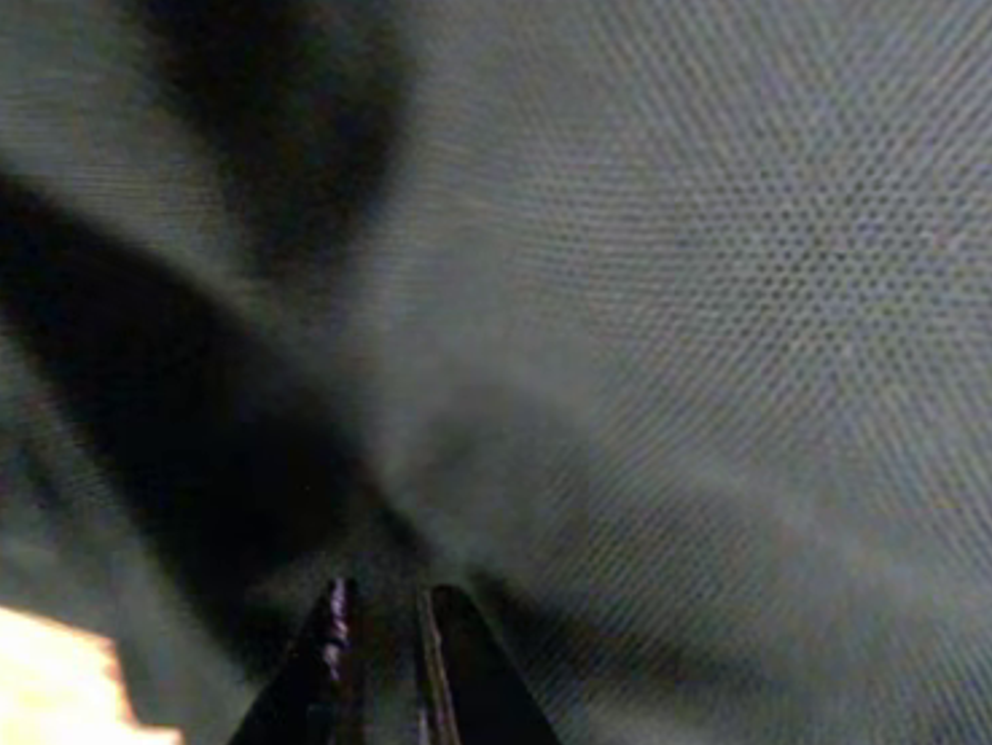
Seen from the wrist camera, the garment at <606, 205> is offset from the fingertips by 18 millimetres right.
